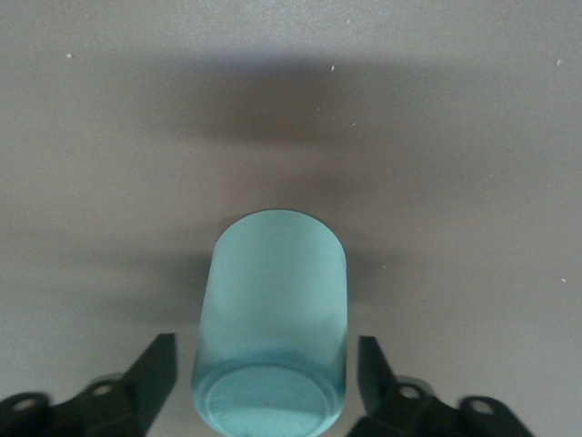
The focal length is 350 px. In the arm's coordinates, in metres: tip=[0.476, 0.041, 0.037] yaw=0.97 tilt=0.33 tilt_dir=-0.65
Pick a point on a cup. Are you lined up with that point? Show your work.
Cup: at (274, 309)
Going straight down, the gripper lands at: (270, 348)
Error right in the picture ≈ 0.005 m
Error up in the picture ≈ 0.041 m
Picture right, in the arm's axes = (cos(yaw), sin(yaw)) = (cos(0.97), sin(0.97)) = (0.565, 0.825)
Picture up, in the arm's axes = (-sin(yaw), cos(yaw)) = (-0.825, 0.565)
Move = error right × picture right + error up × picture up = 0.005 × (0.565, 0.825) + 0.041 × (-0.825, 0.565) = (-0.031, 0.027) m
New position = tip + move = (0.476, 0.041) + (-0.031, 0.027) = (0.445, 0.068) m
Distance to move = √((-0.031)² + 0.027²) = 0.041 m
Lined up (within 0.02 m)? 0.041 ≥ 0.02, so no
